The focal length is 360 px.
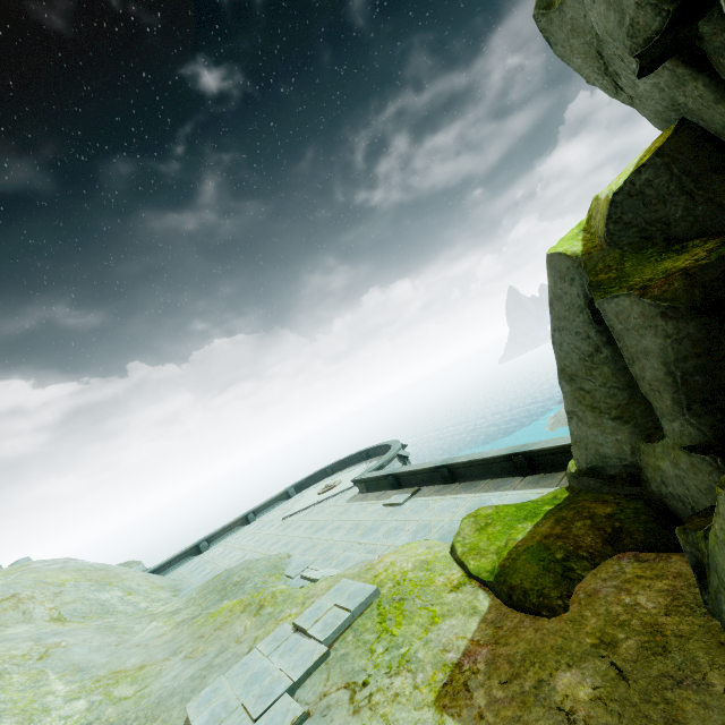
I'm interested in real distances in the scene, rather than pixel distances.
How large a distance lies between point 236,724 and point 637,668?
6.34 m

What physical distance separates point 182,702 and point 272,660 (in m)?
2.28

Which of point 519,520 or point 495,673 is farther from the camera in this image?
point 519,520

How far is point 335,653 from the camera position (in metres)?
7.04

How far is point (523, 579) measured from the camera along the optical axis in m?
6.13

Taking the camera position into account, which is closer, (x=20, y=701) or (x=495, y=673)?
(x=495, y=673)

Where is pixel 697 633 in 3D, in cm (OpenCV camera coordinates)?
(390, 316, 423)

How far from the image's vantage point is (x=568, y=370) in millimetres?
8234

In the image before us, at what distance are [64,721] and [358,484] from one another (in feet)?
46.4

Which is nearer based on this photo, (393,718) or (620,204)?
(393,718)

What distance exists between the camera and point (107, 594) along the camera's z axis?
677 inches

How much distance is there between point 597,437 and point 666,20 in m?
6.80

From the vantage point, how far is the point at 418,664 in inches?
227

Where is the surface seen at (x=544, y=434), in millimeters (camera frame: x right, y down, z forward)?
(25219, 9978, 50281)

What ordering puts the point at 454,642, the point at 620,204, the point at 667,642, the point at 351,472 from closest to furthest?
the point at 667,642, the point at 454,642, the point at 620,204, the point at 351,472

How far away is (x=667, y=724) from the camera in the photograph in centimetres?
355

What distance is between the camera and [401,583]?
827 centimetres

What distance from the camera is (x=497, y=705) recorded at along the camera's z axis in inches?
179

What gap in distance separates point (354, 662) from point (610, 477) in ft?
20.7

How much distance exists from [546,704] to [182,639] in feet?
36.8

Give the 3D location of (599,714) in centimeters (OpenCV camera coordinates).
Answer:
(256, 379, 391)

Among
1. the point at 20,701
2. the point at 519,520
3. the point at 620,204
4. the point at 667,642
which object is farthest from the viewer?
the point at 20,701

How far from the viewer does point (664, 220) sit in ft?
20.3
